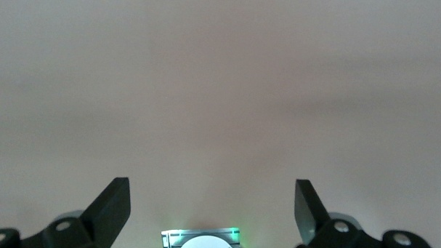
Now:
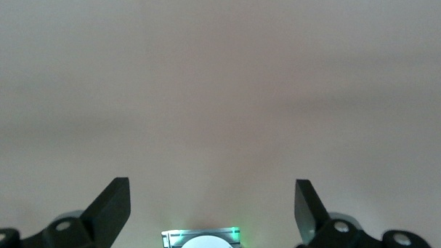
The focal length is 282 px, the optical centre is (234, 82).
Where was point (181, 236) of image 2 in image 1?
[181, 235]
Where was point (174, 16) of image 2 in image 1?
[178, 16]
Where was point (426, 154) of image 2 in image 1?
[426, 157]
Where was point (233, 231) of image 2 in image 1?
[233, 232]
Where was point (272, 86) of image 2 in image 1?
[274, 87]
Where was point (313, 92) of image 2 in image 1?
[315, 94]
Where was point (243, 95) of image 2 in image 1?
[245, 96]
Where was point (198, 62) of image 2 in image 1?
[201, 62]
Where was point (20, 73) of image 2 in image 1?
[23, 71]
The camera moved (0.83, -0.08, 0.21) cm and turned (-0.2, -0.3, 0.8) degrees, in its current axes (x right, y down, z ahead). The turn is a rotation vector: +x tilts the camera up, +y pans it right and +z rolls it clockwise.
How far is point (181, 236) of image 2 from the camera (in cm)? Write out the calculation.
In image 1: (181, 235)
Lens distortion: small
Without the rotation = (181, 235) rotated by (0.2, 0.3, -0.8) degrees = (185, 234)
Parallax in x = 185 - 181 = 4 px, too small to triangulate
Depth by eye ≈ 71.1 cm
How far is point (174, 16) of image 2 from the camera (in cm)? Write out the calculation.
In image 1: (178, 16)
Lens distortion: small
Without the rotation = (178, 16) rotated by (0.2, 0.3, -0.8) degrees = (179, 16)
Parallax in x = 179 - 174 = 5 px, too small to triangulate
Depth by eye ≈ 55.4 cm
